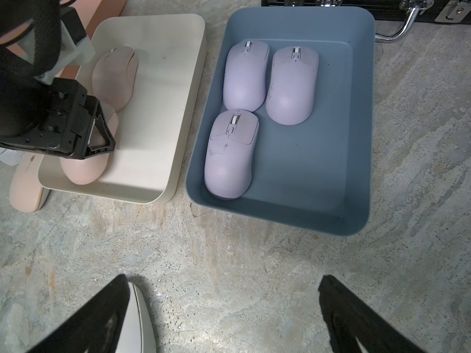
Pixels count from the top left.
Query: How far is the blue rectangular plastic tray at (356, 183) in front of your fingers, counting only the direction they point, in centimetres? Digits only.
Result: 13
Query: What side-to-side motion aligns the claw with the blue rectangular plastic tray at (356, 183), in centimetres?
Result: right by 15
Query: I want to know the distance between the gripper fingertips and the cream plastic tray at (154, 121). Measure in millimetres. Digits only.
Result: 264
